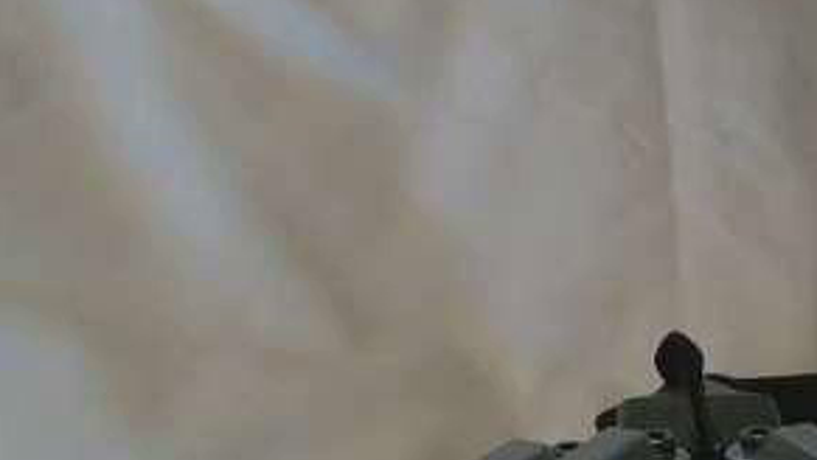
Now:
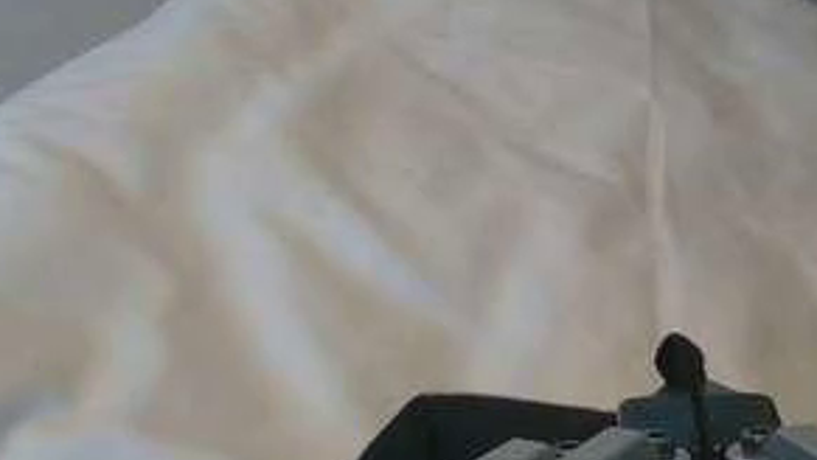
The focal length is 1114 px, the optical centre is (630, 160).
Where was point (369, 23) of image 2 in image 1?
out of view
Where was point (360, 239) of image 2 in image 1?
out of view
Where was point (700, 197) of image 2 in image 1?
out of view
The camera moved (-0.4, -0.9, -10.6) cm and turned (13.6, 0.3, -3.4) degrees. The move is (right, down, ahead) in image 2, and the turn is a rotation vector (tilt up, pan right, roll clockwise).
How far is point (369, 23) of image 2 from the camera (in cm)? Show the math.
Match in image 1: out of view, so can't triangulate
Estimated depth ~ 71.5 cm
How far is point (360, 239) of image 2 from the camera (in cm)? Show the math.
Match in image 1: out of view, so can't triangulate
Estimated depth ~ 44.6 cm
